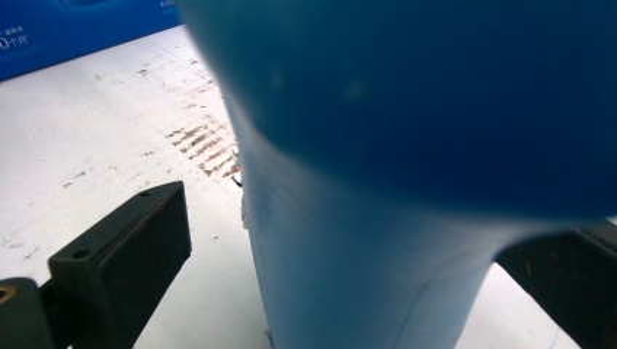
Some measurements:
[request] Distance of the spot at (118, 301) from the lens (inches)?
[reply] Approximately 2.5 in.
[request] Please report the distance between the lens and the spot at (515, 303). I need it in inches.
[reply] About 6.0 in from the camera.
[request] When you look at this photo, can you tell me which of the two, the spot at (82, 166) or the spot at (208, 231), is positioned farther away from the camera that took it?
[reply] That's the spot at (82, 166).
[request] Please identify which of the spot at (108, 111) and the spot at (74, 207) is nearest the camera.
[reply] That would be the spot at (74, 207).
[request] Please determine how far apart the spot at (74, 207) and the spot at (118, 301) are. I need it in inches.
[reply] Straight line: 6.7 in.
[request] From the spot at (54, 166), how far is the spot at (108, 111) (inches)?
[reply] About 2.7 in, straight-line.
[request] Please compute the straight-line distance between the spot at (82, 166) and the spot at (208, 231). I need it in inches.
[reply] Straight line: 4.5 in.
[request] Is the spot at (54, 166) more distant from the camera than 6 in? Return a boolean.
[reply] true
